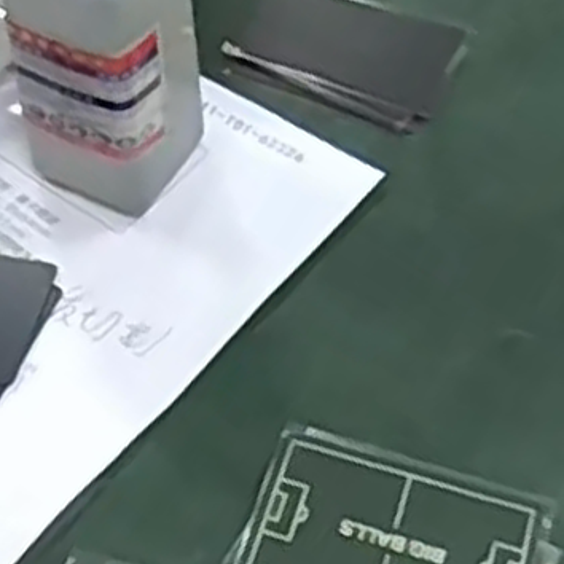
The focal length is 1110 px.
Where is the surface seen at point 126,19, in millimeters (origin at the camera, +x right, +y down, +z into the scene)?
(-51, -85, 362)

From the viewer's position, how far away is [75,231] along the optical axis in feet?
1.40

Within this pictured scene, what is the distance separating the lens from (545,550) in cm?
34.2

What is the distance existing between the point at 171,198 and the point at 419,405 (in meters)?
0.13

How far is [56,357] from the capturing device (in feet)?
1.28

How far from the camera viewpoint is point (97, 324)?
39.9 centimetres

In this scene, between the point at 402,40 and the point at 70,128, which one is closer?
the point at 70,128

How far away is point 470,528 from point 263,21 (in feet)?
0.84

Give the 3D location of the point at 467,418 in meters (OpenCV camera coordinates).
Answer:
(0.063, 0.046, 0.377)

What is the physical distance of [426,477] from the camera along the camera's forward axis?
35.6cm

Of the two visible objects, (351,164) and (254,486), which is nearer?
(254,486)

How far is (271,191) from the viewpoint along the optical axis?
0.43 metres

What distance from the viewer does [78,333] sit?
396 mm

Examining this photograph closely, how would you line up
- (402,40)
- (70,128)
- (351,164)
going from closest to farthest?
(70,128) < (351,164) < (402,40)

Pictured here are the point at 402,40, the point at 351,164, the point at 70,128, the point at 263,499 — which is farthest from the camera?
the point at 402,40

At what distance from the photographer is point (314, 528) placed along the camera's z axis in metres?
0.34

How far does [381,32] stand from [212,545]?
0.827ft

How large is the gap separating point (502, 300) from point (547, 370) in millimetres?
32

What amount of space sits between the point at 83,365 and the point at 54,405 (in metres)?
0.02

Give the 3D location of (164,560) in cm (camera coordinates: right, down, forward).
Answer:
(-3.7, 8.7, 34.4)

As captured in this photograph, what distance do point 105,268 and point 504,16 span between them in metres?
0.21

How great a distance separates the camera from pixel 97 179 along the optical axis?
0.43m
